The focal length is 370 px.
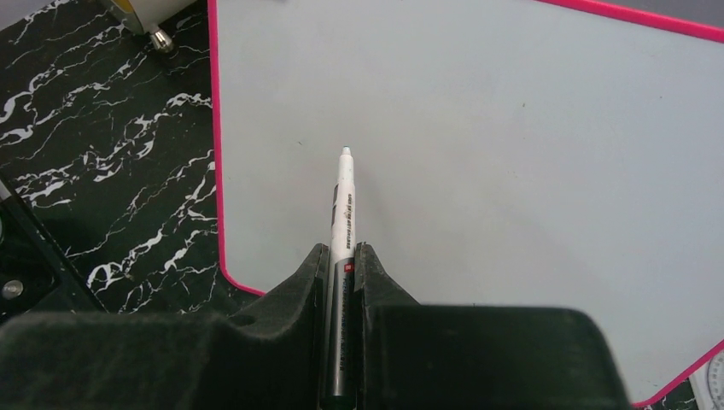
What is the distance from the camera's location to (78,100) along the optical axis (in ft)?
1.511

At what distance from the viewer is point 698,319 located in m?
0.276

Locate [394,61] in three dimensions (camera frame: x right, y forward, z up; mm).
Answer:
(19, 228, 91)

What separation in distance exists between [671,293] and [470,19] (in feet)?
0.809

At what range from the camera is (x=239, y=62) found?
25.1cm

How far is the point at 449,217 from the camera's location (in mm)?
280

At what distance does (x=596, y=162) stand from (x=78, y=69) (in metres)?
0.591

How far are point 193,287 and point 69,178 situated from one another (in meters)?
0.204

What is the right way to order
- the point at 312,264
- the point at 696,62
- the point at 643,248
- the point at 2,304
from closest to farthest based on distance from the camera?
the point at 312,264 < the point at 696,62 < the point at 643,248 < the point at 2,304

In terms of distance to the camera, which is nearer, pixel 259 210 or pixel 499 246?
pixel 499 246

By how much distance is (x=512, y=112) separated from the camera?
22.9 cm

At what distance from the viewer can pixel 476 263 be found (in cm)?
29.8

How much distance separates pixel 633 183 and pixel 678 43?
0.082 m

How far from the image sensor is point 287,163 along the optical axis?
11.23 inches

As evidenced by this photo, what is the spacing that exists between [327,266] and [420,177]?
163 mm

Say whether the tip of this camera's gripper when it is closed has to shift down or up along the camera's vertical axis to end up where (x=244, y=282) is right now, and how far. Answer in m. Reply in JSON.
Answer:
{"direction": "down", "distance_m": 0.054}

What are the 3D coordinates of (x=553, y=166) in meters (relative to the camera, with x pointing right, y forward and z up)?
(0.125, 0.241, 0.028)

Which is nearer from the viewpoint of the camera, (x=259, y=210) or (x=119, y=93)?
(x=259, y=210)

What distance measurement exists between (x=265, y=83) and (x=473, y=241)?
0.192m

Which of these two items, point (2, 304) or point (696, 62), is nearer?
point (696, 62)

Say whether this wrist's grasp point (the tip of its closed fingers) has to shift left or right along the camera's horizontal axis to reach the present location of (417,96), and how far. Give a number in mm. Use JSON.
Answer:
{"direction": "right", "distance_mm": 43}

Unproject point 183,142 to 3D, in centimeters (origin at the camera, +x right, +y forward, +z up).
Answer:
(-21.7, 44.6, 8.1)

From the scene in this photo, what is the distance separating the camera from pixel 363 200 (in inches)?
11.35

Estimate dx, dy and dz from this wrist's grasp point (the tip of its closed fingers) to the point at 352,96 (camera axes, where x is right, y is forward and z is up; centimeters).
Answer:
(0.1, 9.7, 9.2)

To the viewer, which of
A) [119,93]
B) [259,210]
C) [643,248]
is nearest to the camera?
[643,248]

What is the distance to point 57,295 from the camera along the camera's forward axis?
0.383 m

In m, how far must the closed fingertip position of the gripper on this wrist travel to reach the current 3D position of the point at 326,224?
0.160
